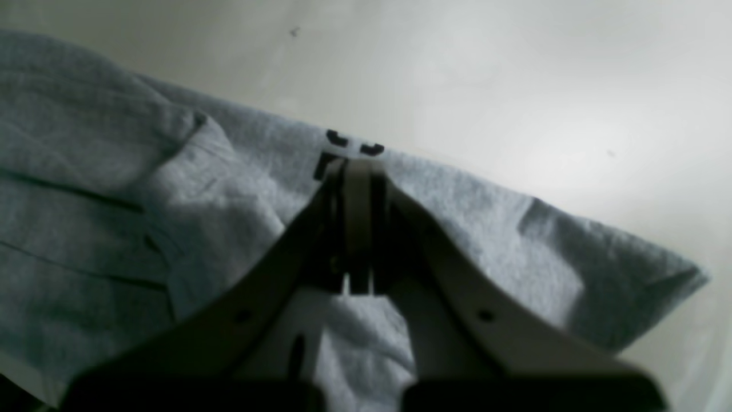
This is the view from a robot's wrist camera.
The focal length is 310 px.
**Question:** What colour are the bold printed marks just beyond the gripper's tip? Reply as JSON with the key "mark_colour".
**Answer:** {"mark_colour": "black"}

**Question:** Camera distance of the cloth @ [485, 228]?
**Answer:** 7.4 in

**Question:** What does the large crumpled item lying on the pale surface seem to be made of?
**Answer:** It seems to be made of soft woven or knitted fabric.

**Question:** the depth at the lettering @ [372, 150]?
**Answer:** 7.6 in

**Question:** What's the length of the vector from the cloth @ [485, 228] to the lettering @ [372, 150]?
**Answer:** 3.3 in

**Question:** How far is the point at [596, 226] from where the picture was taken?
**Answer:** 8.1 in

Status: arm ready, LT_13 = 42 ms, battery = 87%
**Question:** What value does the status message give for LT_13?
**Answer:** 42 ms

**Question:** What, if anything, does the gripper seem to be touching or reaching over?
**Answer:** Its tip is over the grey cloth, and it may be touching it.

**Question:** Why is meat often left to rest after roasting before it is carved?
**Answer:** Resting helps the meat keep more of its juices when it is cut.

